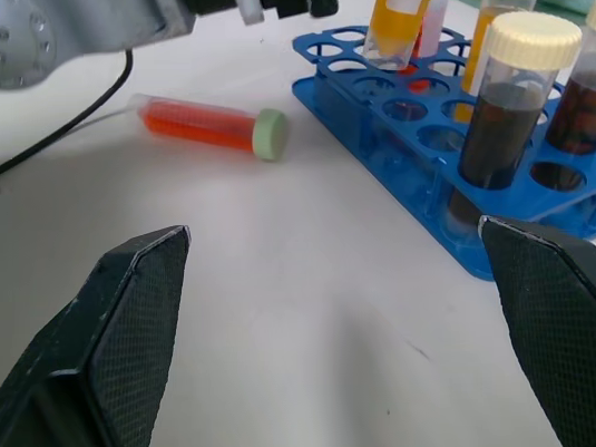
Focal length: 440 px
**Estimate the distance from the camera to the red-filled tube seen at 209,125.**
The depth is 29.0 centimeters.

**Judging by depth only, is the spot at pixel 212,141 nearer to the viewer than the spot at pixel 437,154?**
no

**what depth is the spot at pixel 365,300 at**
The camera is 20.9 centimeters from the spot at pixel 365,300.

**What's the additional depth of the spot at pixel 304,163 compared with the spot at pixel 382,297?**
Roughly 8.1 centimeters.

